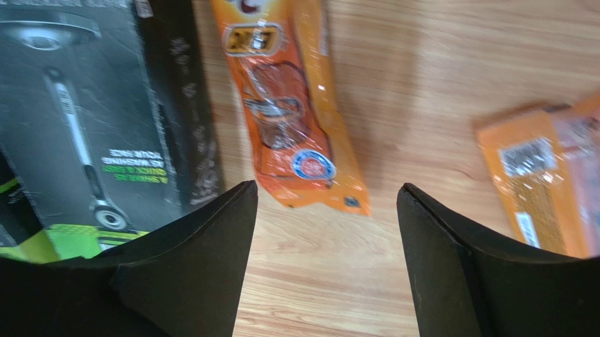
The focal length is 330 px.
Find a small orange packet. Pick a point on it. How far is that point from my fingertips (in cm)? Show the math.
Where the fingertips would meet: at (324, 188), depth ≈ 14.9 cm
Small orange packet: at (267, 2), depth ≈ 14.9 cm
Forward = object depth − fingertip depth = 14.9 − 14.9 = 0.0 cm
Right of the fingertips ≈ -2.6 cm
Down from the fingertips ≈ -8.3 cm
Total distance = √(forward² + right² + down²) = √(0.0² + (-2.6)² + (-8.3)²) = 8.7 cm
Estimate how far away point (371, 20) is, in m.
0.179
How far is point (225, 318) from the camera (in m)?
0.107
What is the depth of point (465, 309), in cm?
7.4
